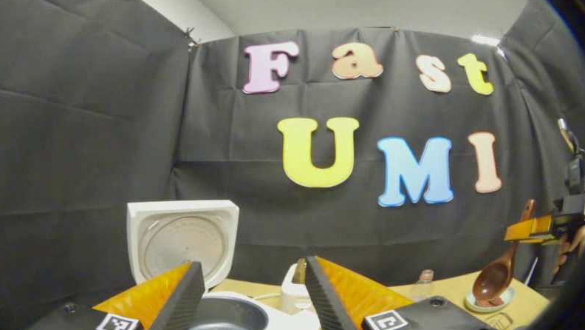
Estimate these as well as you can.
Is the spot at 70,75 further back in the scene than the spot at 268,16? -> No
the depth at the spot at 381,158? I need it in cm. -> 96.5 cm
Length of the straight line joining the spot at 175,44 and the spot at 317,117? I need it in cm. -> 98.2 cm
I'd like to know which is nearer the camera: the spot at 223,89 or the spot at 291,294. -> The spot at 291,294
In three-dimensional space, how far apart are the spot at 291,294 and the spot at 268,16? I need it in cm. -> 316.8 cm
I want to know how far the spot at 317,117 is from the camera. I need it in cm. -> 105.0 cm
